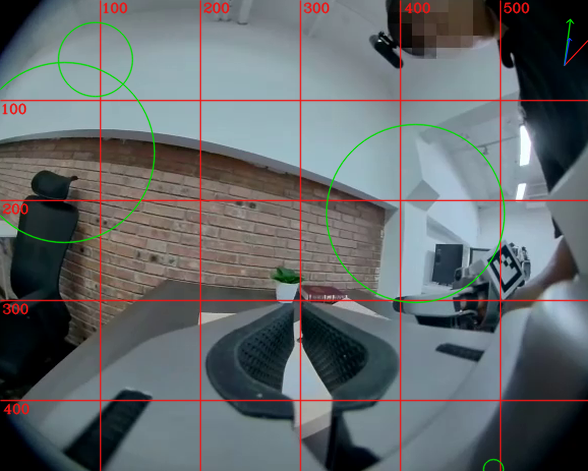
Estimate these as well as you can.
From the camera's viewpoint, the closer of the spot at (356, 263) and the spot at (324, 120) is the spot at (324, 120).
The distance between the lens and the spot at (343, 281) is 1.030 metres.
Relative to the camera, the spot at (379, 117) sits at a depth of 1.078 metres.
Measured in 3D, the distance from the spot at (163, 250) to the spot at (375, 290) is 1.491 metres.
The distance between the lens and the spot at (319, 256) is 0.962 metres.
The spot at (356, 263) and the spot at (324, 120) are 1.024 metres apart.
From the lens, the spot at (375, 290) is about 1.162 metres away.
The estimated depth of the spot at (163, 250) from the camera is 0.636 metres.
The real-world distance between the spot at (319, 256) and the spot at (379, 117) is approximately 1.378 metres.
